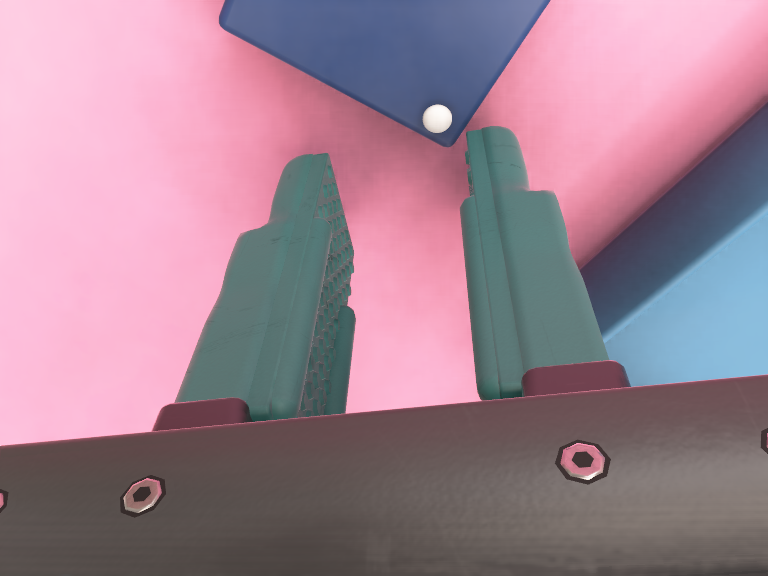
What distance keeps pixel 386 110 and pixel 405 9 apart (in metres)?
0.020

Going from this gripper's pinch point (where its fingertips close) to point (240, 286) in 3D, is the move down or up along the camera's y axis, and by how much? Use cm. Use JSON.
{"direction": "down", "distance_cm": 2.1}

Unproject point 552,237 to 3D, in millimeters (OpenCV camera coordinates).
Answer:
(27, -8, 104)

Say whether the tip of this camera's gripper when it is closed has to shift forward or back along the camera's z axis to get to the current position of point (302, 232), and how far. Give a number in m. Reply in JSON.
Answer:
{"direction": "back", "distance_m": 0.032}

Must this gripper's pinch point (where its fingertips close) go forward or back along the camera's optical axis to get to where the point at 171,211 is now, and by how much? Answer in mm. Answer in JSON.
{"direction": "forward", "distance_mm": 19}

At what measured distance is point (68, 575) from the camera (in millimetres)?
61

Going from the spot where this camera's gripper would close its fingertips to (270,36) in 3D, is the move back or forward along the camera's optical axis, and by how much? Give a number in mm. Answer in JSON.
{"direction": "back", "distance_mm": 24}

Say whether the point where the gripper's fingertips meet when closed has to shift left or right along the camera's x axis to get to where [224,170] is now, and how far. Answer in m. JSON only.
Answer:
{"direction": "left", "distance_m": 0.044}

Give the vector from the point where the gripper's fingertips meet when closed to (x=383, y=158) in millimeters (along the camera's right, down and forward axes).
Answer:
(-5, -10, 7)

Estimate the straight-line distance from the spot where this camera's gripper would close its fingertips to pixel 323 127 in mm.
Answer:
25

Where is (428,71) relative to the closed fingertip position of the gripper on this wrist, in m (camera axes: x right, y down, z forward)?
(0.004, -0.022, -0.021)

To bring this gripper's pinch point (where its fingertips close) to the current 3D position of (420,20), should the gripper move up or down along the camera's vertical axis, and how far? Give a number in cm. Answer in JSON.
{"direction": "up", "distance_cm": 2.9}

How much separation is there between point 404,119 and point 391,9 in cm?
2.2

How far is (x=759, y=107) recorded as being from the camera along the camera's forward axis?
0.145 m

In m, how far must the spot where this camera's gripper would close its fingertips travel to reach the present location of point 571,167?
0.041

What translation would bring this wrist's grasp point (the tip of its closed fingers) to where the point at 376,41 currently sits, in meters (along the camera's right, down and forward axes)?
(-0.007, -0.026, -0.024)

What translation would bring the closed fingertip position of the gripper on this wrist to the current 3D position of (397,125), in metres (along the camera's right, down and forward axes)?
(-0.002, -0.016, 0.001)

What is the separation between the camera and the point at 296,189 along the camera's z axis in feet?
0.435

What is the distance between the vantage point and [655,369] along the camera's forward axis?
19.4 centimetres

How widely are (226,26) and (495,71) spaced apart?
2.09 inches
